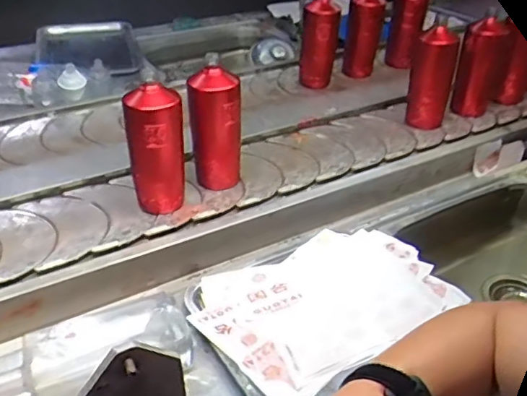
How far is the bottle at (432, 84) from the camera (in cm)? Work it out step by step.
Edge pixels: (442, 24), (418, 129)
Actual size ≈ 22.8 cm
Size in the image = √((442 − 418)² + (129 − 24)²) = 108 px
Focal length ≈ 540 px
Depth = focal length × actual size ÷ size in the image = 540 × 22.8 ÷ 108 = 114.0 cm
